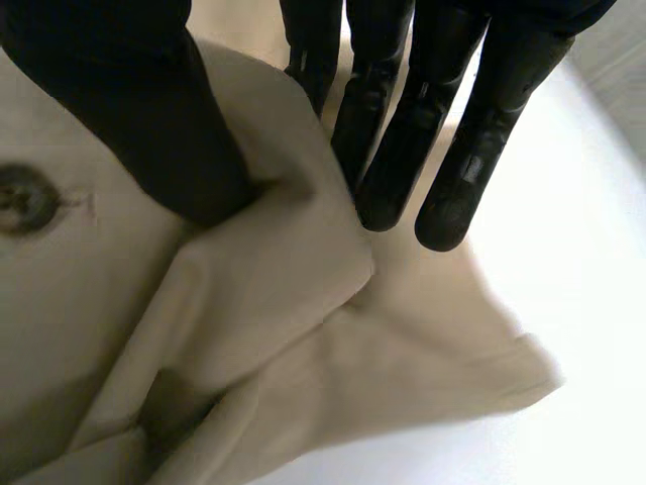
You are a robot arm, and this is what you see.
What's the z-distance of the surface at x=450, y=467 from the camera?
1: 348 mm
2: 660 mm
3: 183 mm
3
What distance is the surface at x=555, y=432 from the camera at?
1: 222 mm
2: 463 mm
1
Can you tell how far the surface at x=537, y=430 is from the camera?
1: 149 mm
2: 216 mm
2
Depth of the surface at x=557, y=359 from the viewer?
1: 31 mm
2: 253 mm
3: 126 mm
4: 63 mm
2
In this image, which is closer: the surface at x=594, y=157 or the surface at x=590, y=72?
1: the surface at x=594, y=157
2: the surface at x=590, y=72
1
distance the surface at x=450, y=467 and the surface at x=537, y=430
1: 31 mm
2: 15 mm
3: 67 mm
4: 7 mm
3
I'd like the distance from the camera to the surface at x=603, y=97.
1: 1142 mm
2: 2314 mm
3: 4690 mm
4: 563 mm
4
